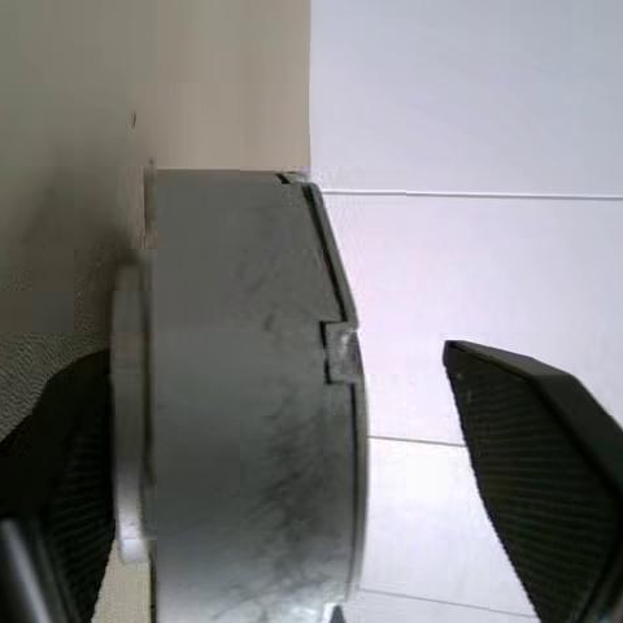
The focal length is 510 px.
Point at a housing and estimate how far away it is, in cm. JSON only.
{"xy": [226, 390], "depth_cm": 7.1}
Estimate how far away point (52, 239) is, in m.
0.101
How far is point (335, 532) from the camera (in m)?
0.073
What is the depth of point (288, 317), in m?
0.077
